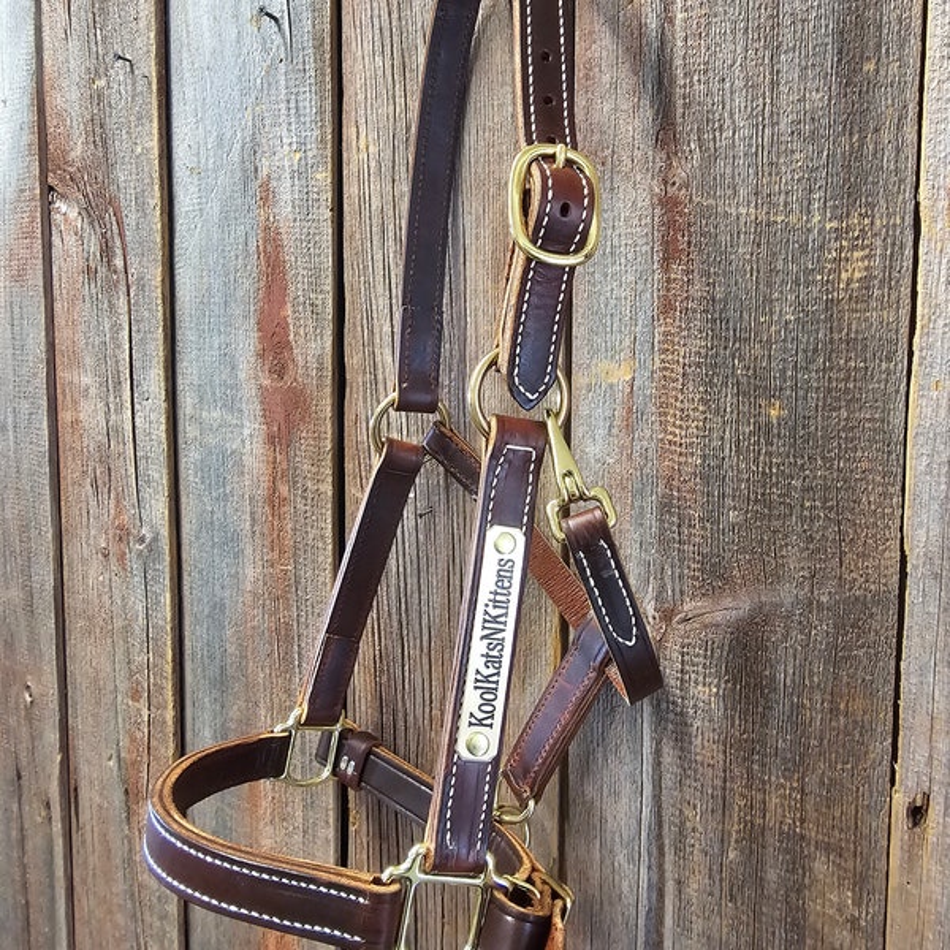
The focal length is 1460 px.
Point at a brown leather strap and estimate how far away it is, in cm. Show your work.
Position in the image: (486, 648)
Opposite edges: (452, 873), (518, 420)
Size in the image = sqrt((518 - 452)^2 + (873 - 420)^2) = 458 px
Physical size: about 20.1 cm
Depth = focal length * physical size / size in the image = 1460 * 20.1 / 458 = 64.1 cm
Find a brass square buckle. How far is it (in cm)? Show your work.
Position in the image: (518, 198)
Opposite edges: (542, 143), (559, 266)
Size in the image = sqrt((559 - 542)^2 + (266 - 143)^2) = 124 px
Physical size: about 5.5 cm
Depth = focal length * physical size / size in the image = 1460 * 5.5 / 124 = 64.8 cm
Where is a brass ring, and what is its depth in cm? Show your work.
Position in the image: (480, 380)
Opposite edges: (469, 390), (569, 398)
Size in the image = sqrt((569 - 469)^2 + (398 - 390)^2) = 100 px
Physical size: about 4.5 cm
Depth = focal length * physical size / size in the image = 1460 * 4.5 / 100 = 65.7 cm
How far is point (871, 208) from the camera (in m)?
0.64
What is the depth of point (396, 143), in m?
0.79
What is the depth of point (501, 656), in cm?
64.3
